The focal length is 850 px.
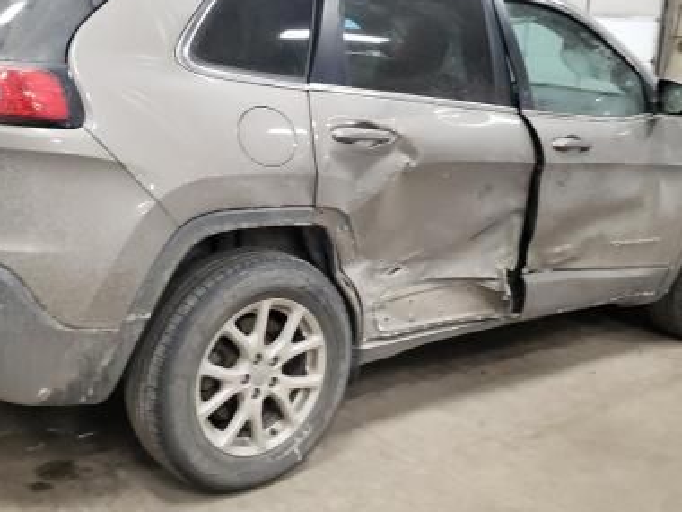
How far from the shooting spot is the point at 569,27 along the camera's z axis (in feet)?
11.6

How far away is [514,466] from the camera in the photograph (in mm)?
2926

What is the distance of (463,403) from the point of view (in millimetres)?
3398

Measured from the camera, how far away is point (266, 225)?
248 cm

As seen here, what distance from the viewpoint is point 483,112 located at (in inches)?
118

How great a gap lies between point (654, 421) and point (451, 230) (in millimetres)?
1166

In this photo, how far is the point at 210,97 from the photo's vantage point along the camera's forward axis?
2312 millimetres

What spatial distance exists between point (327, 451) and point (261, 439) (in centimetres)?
37

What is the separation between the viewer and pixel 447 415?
327cm

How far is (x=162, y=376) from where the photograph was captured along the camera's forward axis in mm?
2359

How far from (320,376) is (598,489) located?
3.20ft

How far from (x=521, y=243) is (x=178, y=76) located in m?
1.57

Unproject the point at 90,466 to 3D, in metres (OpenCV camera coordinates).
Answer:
(-0.79, 0.66, 2.69)

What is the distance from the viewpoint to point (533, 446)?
3.09 metres

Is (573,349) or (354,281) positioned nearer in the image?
(354,281)

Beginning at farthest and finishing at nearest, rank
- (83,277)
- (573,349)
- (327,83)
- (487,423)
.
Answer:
(573,349) → (487,423) → (327,83) → (83,277)

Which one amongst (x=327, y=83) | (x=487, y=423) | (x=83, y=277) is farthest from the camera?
(x=487, y=423)

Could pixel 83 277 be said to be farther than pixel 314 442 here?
No

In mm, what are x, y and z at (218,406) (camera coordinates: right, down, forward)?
(-362, 440, 2504)

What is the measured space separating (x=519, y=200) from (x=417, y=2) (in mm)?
824

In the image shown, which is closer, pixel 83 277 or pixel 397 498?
pixel 83 277

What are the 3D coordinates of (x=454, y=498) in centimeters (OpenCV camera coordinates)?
(35, 75, 269)

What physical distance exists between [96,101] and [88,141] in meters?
0.11
